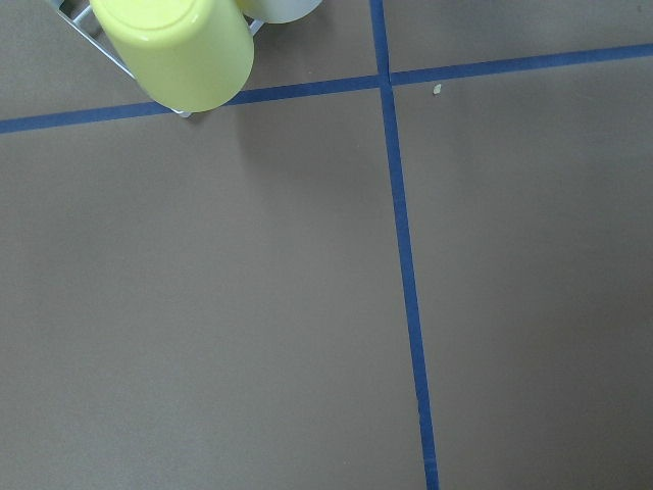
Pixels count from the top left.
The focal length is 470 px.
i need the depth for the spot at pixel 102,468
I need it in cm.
37 cm.

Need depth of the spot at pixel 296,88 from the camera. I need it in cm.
37 cm.

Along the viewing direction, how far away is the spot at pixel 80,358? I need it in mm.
372 mm.

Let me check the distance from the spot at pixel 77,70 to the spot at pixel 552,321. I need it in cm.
42 cm.

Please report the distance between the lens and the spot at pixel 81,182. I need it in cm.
37 cm.

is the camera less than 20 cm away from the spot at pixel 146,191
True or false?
False.

